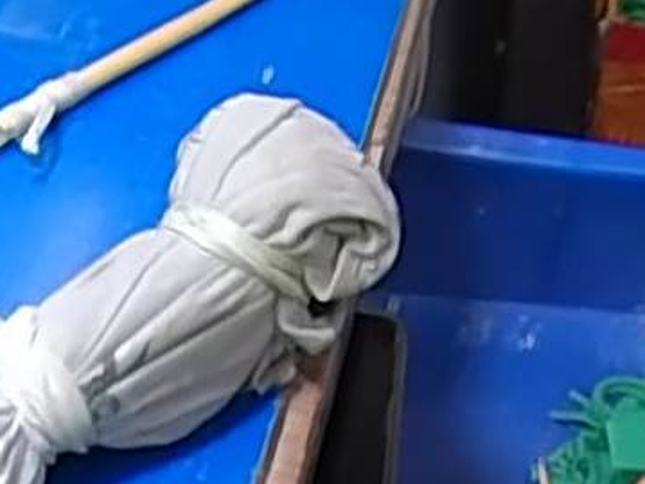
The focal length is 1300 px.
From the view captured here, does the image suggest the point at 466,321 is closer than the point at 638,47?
Yes

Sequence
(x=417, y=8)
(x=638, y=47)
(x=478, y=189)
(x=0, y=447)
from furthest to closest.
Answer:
1. (x=638, y=47)
2. (x=478, y=189)
3. (x=417, y=8)
4. (x=0, y=447)

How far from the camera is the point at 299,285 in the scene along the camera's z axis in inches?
10.53

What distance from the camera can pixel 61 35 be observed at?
0.36 meters

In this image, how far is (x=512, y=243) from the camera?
44.6cm

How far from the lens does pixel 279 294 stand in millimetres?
264

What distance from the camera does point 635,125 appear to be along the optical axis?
0.69 meters

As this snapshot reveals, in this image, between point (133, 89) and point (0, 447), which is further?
point (133, 89)

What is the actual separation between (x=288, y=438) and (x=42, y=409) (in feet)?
0.19

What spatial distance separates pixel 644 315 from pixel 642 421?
0.06 meters

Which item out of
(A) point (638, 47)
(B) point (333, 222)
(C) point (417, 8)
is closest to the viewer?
(B) point (333, 222)

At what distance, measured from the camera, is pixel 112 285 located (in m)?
0.25

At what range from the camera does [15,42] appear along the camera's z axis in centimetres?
35.7

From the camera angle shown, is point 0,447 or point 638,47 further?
point 638,47

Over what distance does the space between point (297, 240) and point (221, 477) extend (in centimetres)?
5.0

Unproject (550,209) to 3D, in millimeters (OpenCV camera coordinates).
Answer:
(75, -11, 431)

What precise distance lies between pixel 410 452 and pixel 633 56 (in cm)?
30.5

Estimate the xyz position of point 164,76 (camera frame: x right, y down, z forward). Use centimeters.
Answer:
(-4.2, -4.4, 34.1)

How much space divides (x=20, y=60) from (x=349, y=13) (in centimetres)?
9.1

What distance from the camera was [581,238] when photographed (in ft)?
1.44

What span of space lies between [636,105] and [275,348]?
17.58 inches

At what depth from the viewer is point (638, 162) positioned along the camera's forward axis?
0.41m

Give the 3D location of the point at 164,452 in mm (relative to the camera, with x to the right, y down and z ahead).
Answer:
(-32, 43, 266)
